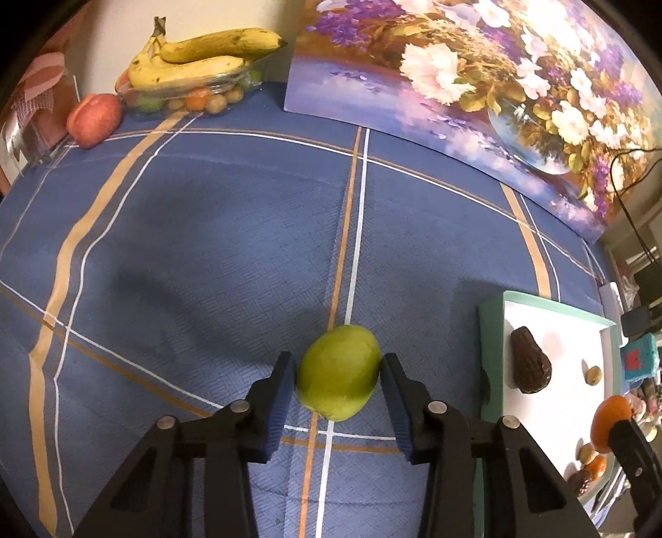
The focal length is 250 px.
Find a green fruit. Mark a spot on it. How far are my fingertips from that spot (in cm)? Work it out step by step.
Where the fingertips would meet: at (334, 357), depth: about 13.1 cm
Green fruit: at (339, 371), depth: about 10.7 cm
Ahead = object depth - fingertip depth = 10.7 - 13.1 = -2.4 cm
Right of the fingertips: about 0.2 cm
Down from the fingertips: about 0.0 cm
Distance = sqrt(ahead^2 + right^2 + down^2) = sqrt((-2.4)^2 + 0.2^2 + 0.0^2) = 2.4 cm
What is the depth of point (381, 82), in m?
0.20
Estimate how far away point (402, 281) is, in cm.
16.9
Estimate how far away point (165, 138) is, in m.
0.19
